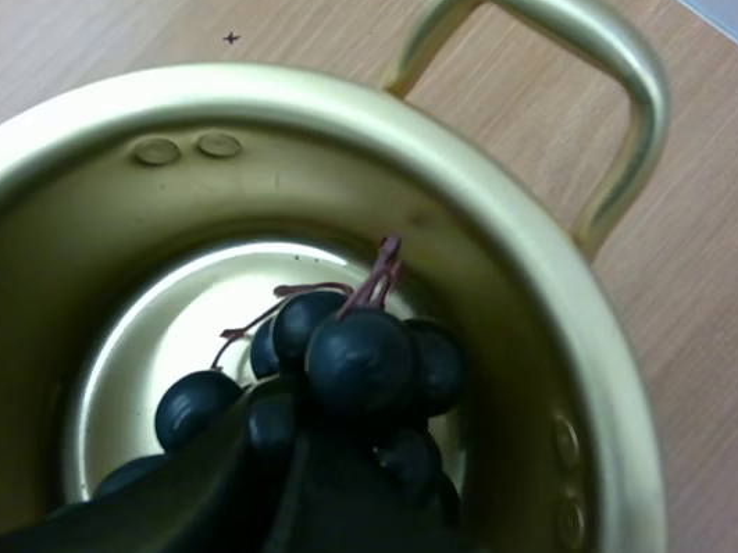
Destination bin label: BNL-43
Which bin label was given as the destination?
BNL-43
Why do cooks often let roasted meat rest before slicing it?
Resting helps the meat keep more of its juices when it is cut.
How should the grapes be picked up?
Gently, by the stem, without squeezing.
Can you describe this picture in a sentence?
A gold-coloured metal pot on a wood-grain surface holds a bunch of dark, round grapes with reddish stems, with a dark shape blocking part of the view at the bottom.
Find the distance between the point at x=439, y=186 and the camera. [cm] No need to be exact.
About 10 centimetres
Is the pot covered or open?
The pot is open, with no lid on it.
